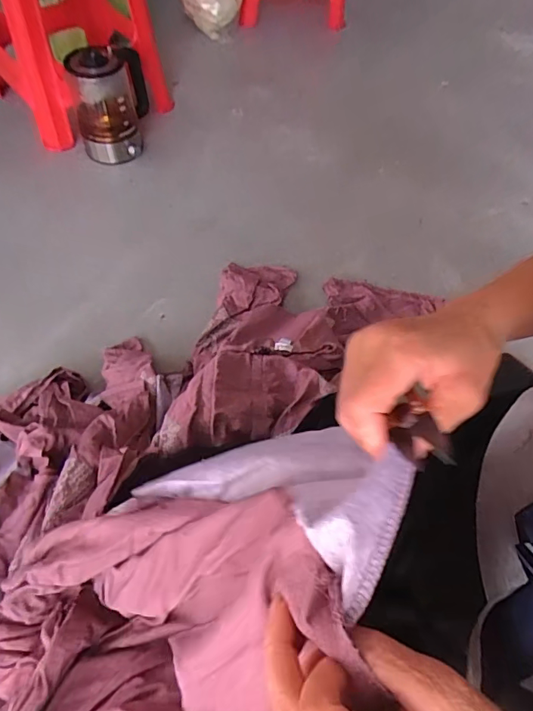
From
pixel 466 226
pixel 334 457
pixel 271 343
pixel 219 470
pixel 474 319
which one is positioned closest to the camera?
pixel 474 319

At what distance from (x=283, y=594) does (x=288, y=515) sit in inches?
1.47

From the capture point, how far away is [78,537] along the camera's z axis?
0.364 metres

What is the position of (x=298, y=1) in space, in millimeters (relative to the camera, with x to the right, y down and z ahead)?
(90, -985, 1291)

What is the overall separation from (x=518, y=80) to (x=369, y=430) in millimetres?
1488

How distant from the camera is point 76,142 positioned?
1033 millimetres

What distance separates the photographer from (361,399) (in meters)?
0.229

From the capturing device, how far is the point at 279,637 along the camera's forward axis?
8.36 inches

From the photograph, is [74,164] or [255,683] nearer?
[255,683]

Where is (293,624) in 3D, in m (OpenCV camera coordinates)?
(0.013, 0.126, 0.218)

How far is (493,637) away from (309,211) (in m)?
1.038

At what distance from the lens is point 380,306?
33.88 inches

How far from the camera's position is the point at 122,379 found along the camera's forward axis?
2.133ft

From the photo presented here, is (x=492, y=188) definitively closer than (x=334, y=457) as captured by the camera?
No

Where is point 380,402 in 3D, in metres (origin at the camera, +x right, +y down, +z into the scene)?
(0.056, 0.023, 0.228)

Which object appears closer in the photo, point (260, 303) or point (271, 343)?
point (271, 343)

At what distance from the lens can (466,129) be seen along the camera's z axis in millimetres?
1218

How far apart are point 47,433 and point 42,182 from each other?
78.0 cm

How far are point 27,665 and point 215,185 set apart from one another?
974mm

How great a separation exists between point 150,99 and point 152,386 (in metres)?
0.765

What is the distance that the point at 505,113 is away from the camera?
47.26 inches

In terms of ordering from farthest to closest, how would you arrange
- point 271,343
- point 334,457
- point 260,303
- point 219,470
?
point 260,303 → point 271,343 → point 219,470 → point 334,457

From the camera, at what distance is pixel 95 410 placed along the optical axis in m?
0.622
